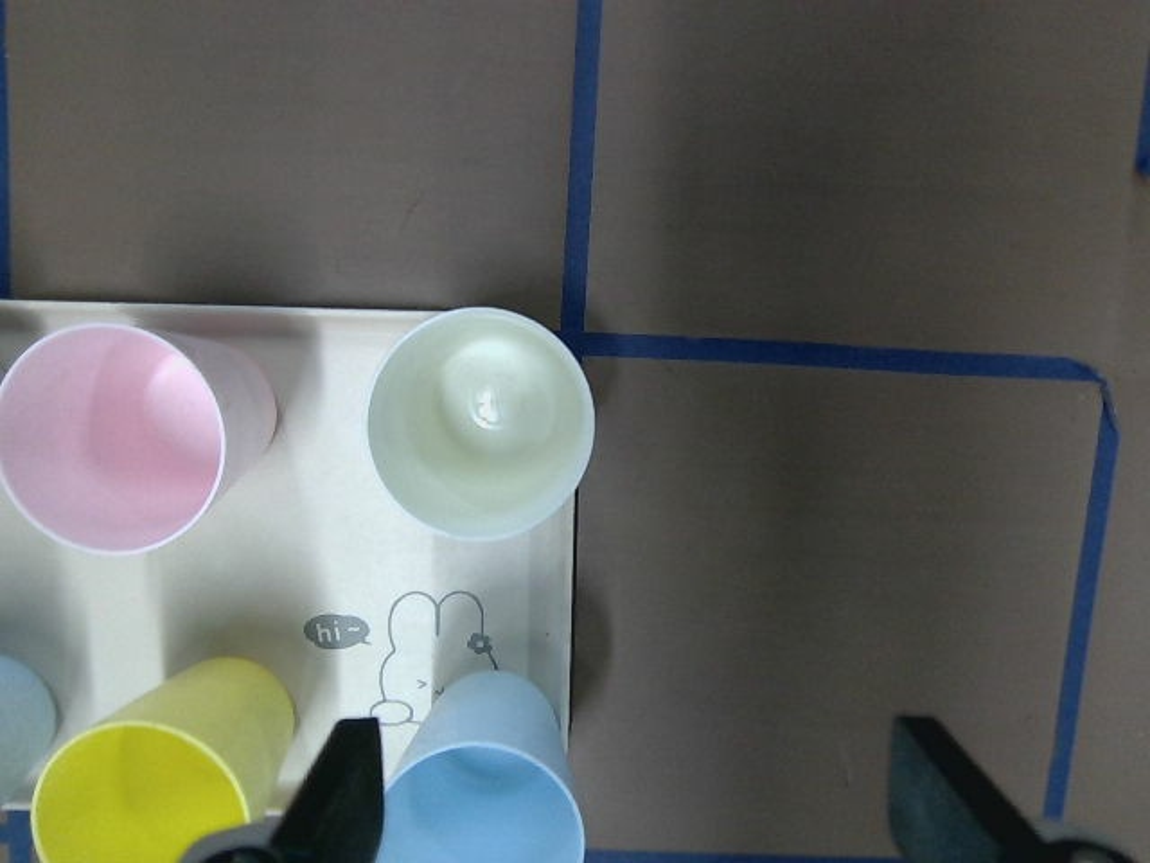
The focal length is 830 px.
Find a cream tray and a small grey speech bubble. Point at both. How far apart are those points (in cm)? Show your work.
Cream tray: pixel (539, 603), depth ≈ 37.0 cm
Small grey speech bubble: pixel (333, 630), depth ≈ 36.8 cm
Offset in the image plane ≈ 9.2 cm
Depth offset = 37.0 - 36.8 = 0.2 cm
Straight-line distance = √(offset in the image plane² + depth offset²) = √(9.2² + 0.2²) = 9.2 cm
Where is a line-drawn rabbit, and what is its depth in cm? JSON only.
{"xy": [432, 662], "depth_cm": 37.3}
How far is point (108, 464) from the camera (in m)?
0.308
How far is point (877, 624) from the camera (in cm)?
37.7
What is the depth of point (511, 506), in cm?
30.7
